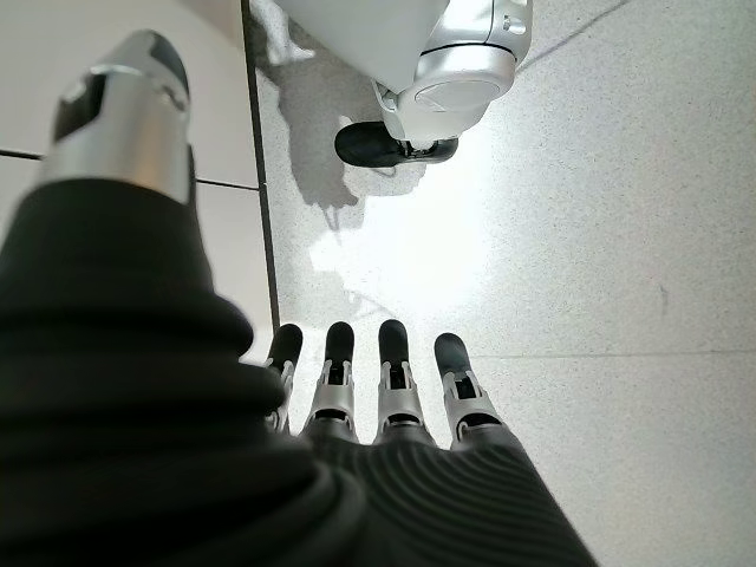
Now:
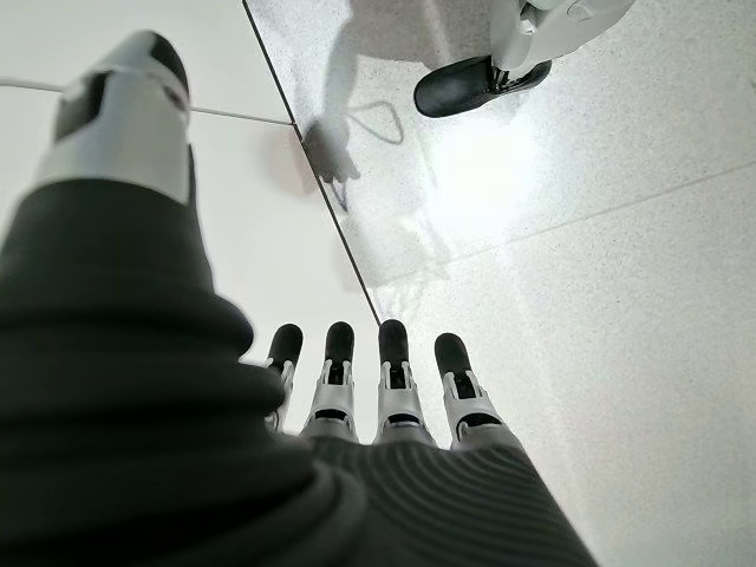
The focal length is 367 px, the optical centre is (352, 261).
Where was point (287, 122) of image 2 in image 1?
[254, 187]
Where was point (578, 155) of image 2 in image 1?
[507, 300]
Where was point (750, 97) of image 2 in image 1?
[658, 298]
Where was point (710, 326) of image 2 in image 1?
[585, 490]
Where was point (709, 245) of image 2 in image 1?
[598, 414]
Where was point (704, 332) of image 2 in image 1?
[579, 494]
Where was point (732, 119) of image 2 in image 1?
[639, 312]
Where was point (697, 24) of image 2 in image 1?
[628, 225]
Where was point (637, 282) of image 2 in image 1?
[532, 430]
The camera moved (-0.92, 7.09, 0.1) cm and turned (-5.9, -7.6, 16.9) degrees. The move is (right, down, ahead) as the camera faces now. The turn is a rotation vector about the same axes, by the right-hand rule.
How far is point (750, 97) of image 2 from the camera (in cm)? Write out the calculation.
In image 1: (658, 298)
Lens distortion: too large to triangulate
Depth ≈ 49.8 cm
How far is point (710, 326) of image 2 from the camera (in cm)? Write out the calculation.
In image 1: (585, 490)
Lens distortion: too large to triangulate
Depth ≈ 57.9 cm
